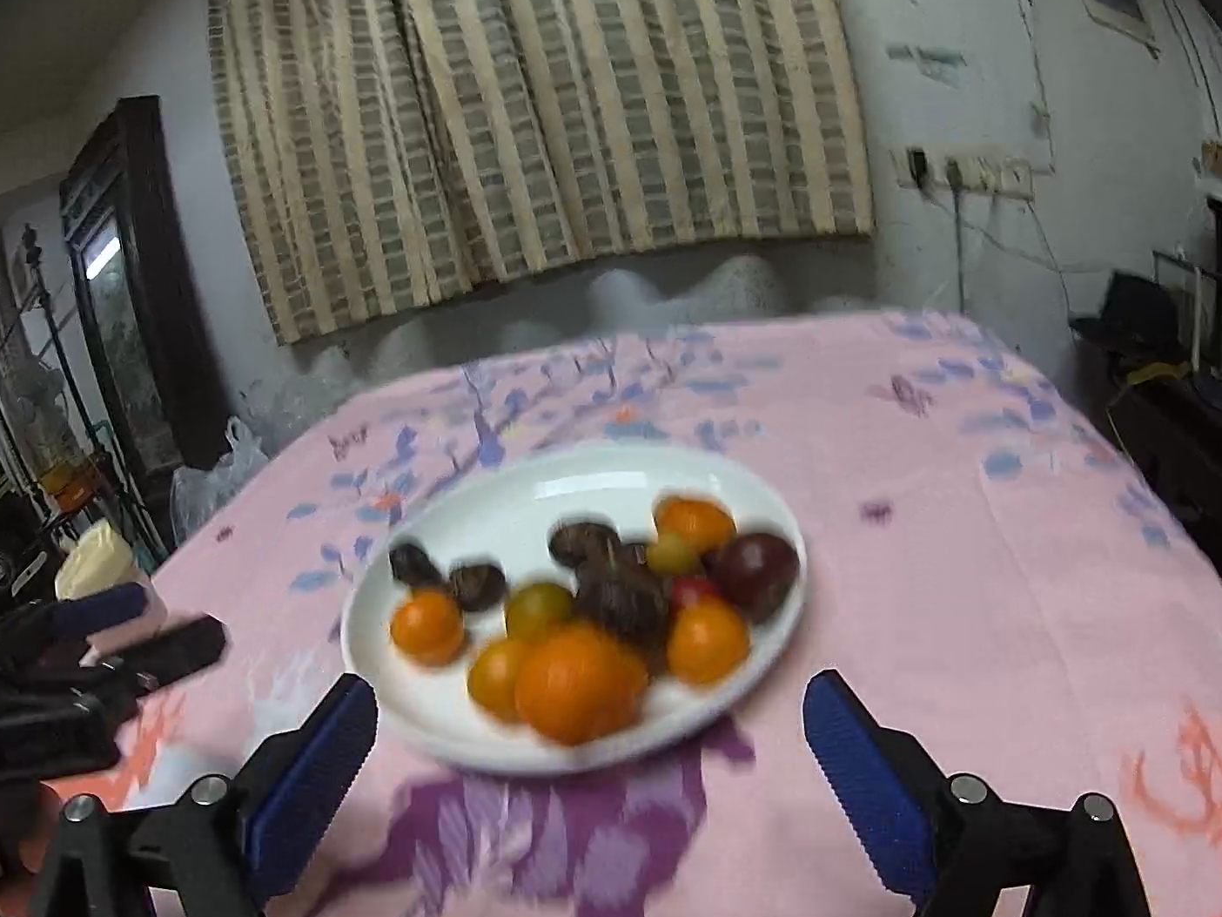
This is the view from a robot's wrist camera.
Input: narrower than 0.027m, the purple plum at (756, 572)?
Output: no
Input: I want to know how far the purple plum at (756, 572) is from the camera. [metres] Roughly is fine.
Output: It's about 0.22m away.
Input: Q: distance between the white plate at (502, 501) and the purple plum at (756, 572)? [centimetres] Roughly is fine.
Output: That's roughly 21cm.
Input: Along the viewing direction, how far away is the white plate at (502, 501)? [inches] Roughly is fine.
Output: Estimated at 15in.
